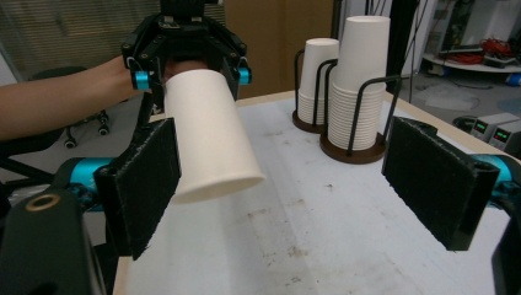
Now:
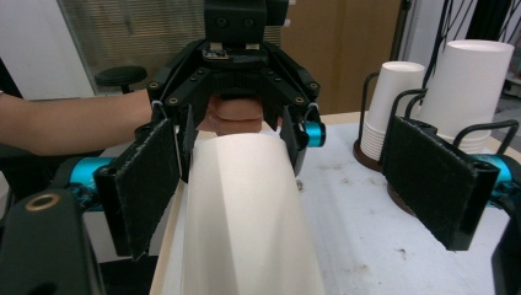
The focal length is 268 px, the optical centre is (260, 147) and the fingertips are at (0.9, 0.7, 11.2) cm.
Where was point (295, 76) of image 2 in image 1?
[229, 40]
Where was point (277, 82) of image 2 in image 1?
[216, 44]
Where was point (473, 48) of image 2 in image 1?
[364, 21]
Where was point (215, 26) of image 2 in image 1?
[168, 2]
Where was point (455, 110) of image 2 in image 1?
[356, 70]
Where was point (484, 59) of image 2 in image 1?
[372, 28]
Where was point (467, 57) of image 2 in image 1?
[360, 28]
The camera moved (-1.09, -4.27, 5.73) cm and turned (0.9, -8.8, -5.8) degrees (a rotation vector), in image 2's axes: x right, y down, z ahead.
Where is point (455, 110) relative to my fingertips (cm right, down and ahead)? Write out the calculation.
Match in image 1: (356, 70)
Lens distortion: small
Corrected for the turn = (356, 70) rotated by (-0.9, 8.8, 5.8) degrees = (413, 82)
Disparity in x = 413 - 455 = -42 px
Pixels from centre = 413 - 260 = 153 px
Depth = (focal length · move right - pixels from centre · move ahead) / disparity = (268 · (-1.09) - 153 · 5.73) / (-42) = (-292.12 - 876.69) / (-42) = -1168.81 / (-42) = 27.8 cm
Right of the camera ≈ 20.4 cm
Down from the camera ≈ -3.9 cm
Offset = (right, down, depth) - fingertips = (20.4, -3.9, 27.8) - (0.9, 0.7, 11.2) = (19.5, -4.6, 16.6) cm
Would closing now pinch that exact spot? no
